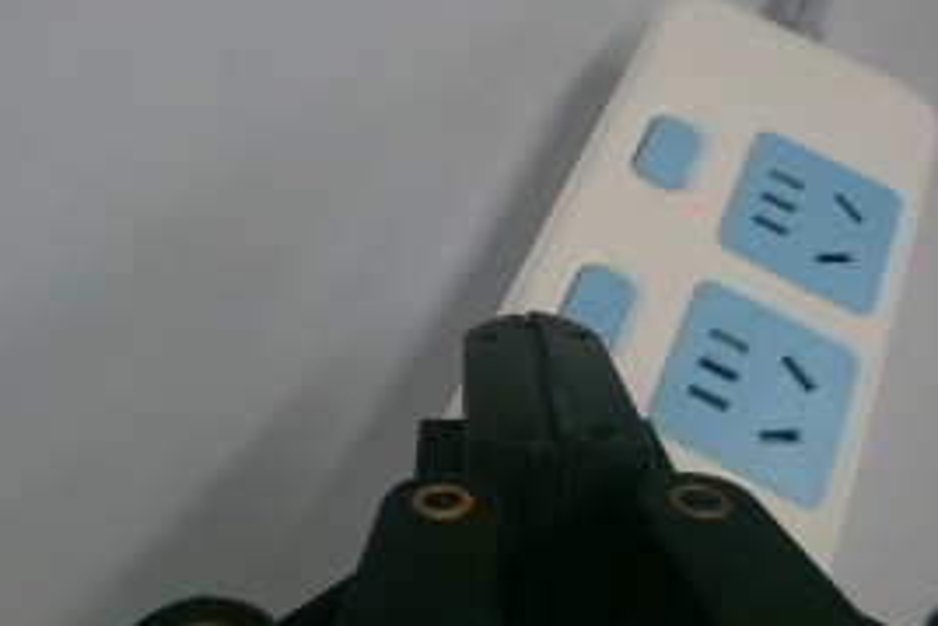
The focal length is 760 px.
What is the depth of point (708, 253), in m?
0.151
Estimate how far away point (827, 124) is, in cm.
16.8
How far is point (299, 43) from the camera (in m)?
0.195
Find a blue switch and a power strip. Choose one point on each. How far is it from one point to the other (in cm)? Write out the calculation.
Blue switch: at (670, 148), depth ≈ 16.1 cm
Power strip: at (726, 243), depth ≈ 15.3 cm
Offset in the image plane ≈ 2.3 cm
Depth offset = 16.1 - 15.3 = 0.8 cm
Straight-line distance = √(offset in the image plane² + depth offset²) = √(2.3² + 0.8²) = 2.4 cm
